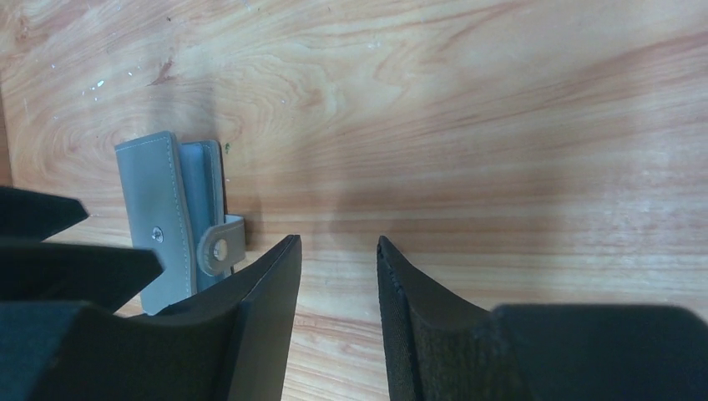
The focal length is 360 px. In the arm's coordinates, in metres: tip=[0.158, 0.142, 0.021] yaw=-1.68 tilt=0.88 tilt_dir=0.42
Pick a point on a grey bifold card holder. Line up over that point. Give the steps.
Grey bifold card holder: pixel (183, 227)
Spot straight below the gripper: (351, 239)
Offset right in the image ≈ -0.086 m
Offset up in the image ≈ 0.000 m
Image right, in the arm's axes = (cos(yaw), sin(yaw)) = (cos(-1.68), sin(-1.68)) = (-0.109, -0.994)
Image up, in the arm's axes = (-sin(yaw), cos(yaw)) = (0.994, -0.109)
Move = offset right × image right + offset up × image up = -0.086 × (-0.109, -0.994) + 0.000 × (0.994, -0.109) = (0.009, 0.085) m
Goal = tip + move = (0.158, 0.142) + (0.009, 0.085) = (0.167, 0.227) m
Length of the move = √(0.009² + 0.085²) = 0.085 m
Lined up before moving (within 0.02 m)? 0.085 ≥ 0.02, so no
